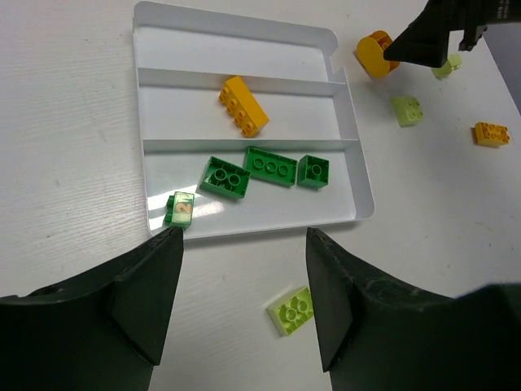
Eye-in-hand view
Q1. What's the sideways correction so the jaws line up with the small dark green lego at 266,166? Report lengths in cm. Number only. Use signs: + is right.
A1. 1.8

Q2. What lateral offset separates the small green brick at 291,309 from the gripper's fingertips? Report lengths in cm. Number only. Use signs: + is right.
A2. 4.5

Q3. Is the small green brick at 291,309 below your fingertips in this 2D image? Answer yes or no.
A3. yes

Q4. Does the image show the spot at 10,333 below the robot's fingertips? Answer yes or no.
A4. yes

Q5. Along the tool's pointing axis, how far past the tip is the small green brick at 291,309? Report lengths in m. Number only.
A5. 0.043

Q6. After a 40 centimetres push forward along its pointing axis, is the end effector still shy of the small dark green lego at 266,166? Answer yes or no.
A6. no

